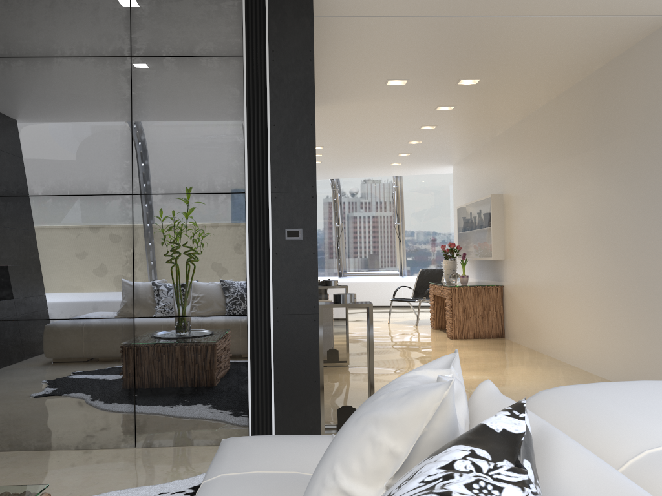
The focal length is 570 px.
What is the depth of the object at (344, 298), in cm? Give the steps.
Opposite edges: (333, 299), (356, 298)
Real size ≈ 15.2 cm
Size in pixels = √((356 − 333)² + (299 − 298)²) = 23 px
Depth = focal length × real size / size in pixels = 570 × 15.2 / 23 = 376.7 cm
